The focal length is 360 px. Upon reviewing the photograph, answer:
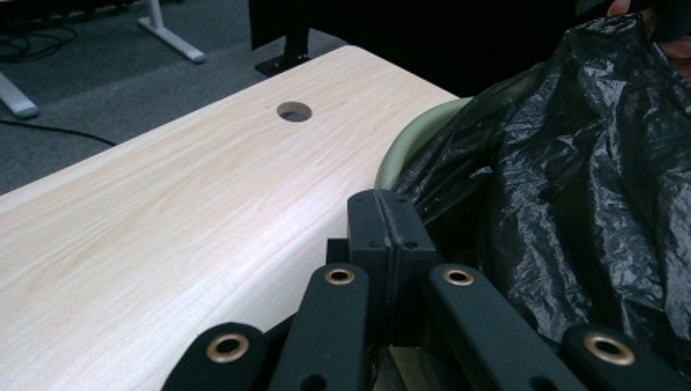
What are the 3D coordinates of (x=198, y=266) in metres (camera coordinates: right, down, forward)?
(-0.135, 0.064, 0.322)

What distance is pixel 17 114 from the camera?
1290 mm

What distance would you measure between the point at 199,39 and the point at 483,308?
2.17 m

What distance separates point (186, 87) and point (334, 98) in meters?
1.31

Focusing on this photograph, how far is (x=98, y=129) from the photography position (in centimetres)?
133.0

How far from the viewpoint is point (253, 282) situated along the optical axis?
32.0 centimetres

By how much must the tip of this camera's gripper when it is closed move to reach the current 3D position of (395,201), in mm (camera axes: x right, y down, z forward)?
(6, -6, -1)

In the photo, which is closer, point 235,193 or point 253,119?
point 235,193

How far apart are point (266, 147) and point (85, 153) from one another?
3.811ft

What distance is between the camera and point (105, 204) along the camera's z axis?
34.9 cm

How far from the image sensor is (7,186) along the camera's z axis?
111.3cm

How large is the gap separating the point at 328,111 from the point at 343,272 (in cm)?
46.3

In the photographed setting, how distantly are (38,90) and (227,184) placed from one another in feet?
5.15

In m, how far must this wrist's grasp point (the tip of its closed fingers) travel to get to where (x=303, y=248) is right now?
0.25

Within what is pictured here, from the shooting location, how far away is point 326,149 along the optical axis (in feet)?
1.51

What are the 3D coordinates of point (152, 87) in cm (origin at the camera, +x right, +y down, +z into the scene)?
(-85.2, -47.9, 155.1)

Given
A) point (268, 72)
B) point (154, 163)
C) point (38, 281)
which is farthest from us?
point (268, 72)

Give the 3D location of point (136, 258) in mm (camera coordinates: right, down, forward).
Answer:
(-189, 56, 318)

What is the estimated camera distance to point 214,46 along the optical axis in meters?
1.86

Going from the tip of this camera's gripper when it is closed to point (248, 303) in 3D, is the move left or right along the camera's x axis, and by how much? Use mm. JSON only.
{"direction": "left", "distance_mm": 94}

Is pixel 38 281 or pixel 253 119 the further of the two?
pixel 253 119

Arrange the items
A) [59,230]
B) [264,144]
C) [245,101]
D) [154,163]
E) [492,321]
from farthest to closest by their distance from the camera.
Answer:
1. [245,101]
2. [264,144]
3. [154,163]
4. [59,230]
5. [492,321]

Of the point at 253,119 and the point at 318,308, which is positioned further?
the point at 253,119

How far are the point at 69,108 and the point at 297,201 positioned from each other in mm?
1475

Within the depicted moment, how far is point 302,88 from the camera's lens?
0.55 meters

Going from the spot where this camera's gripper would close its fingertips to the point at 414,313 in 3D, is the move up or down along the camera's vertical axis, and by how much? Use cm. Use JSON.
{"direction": "down", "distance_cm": 2.0}

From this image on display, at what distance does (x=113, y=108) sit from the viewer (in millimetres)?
1422
